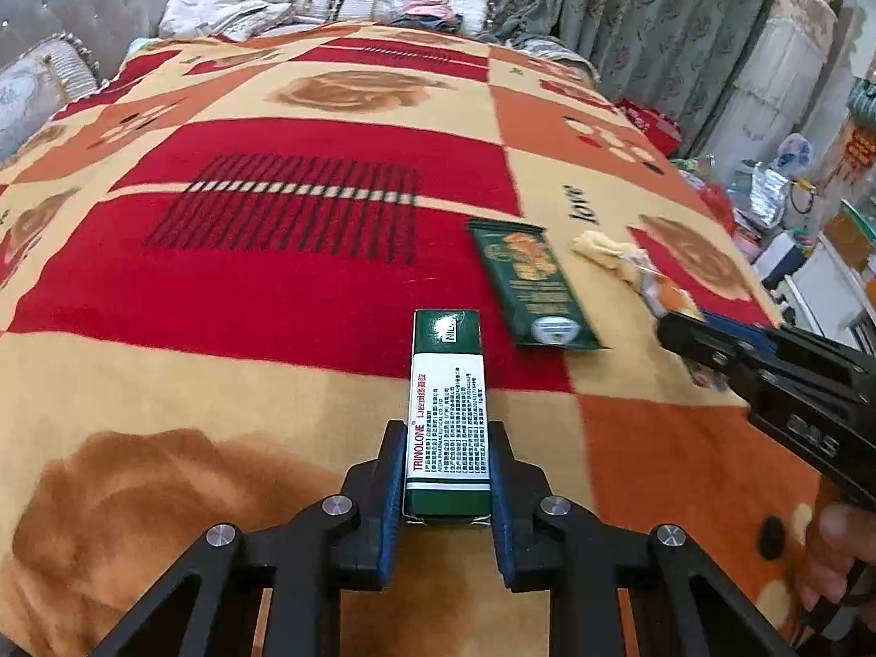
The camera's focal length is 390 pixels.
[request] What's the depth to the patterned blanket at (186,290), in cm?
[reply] 15.7 centimeters
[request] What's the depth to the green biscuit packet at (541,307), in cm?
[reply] 18.3 centimeters
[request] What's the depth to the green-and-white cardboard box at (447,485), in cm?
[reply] 9.7 centimeters
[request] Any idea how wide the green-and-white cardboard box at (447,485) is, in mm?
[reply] 23 millimeters
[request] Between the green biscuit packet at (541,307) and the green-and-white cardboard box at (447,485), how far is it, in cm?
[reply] 11.2 centimeters
